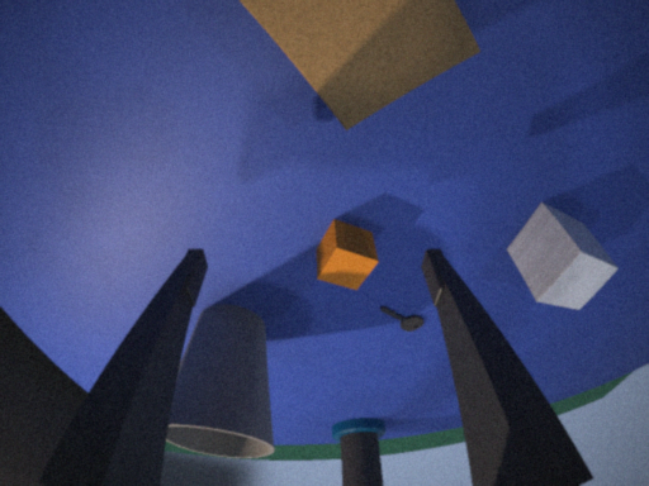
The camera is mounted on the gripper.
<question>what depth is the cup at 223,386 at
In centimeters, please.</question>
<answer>Depth: 20.4 centimeters.</answer>
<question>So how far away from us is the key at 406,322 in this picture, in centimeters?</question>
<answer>Somewhere near 28.9 centimeters.</answer>
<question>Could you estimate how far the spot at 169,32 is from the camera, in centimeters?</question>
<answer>Roughly 13.2 centimeters from the viewpoint.</answer>
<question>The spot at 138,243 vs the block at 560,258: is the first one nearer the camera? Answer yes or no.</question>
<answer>no</answer>
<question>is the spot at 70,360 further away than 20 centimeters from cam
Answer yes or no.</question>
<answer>yes</answer>
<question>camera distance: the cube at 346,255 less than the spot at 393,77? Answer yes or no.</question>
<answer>no</answer>
